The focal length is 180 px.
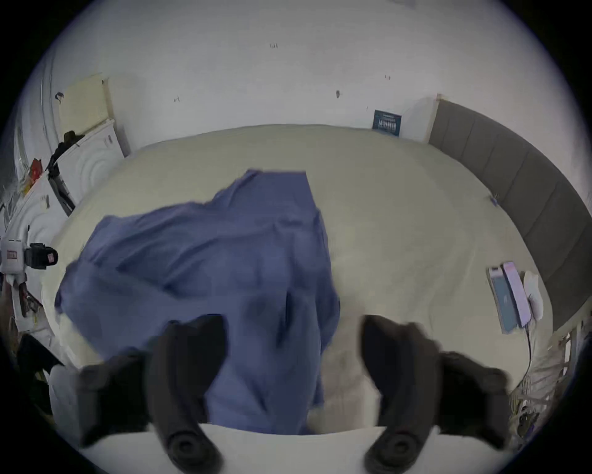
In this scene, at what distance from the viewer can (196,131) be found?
0.88 metres

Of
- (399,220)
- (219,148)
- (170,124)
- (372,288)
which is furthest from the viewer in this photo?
(170,124)

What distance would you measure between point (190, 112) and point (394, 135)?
1.26 metres

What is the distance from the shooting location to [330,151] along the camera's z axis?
514 millimetres

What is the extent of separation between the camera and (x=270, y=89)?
71.5 cm

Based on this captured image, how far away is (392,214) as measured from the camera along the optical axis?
309 mm

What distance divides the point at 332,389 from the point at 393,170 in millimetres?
526

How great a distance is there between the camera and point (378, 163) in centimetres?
46.5

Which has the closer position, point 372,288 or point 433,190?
point 372,288

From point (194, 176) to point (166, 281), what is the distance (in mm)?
322

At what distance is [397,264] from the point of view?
236mm

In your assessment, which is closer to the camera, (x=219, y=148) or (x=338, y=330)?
(x=338, y=330)

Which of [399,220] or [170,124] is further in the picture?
[170,124]

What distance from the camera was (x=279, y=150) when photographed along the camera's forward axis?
20.32 inches

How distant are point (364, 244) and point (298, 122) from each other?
0.90 meters

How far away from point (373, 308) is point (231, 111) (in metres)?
1.12

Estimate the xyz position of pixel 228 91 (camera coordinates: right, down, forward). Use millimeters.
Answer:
(-376, -816, 710)

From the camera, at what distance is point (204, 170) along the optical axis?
441 mm

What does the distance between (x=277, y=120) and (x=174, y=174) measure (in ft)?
2.22

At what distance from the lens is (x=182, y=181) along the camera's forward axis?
0.41 m

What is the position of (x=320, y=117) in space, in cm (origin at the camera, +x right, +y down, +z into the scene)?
(13.8, -67.1, 82.6)

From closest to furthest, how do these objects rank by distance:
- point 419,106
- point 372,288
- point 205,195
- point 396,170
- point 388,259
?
point 372,288
point 388,259
point 205,195
point 396,170
point 419,106

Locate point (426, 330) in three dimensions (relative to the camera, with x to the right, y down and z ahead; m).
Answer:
(0.173, 0.124, 0.169)
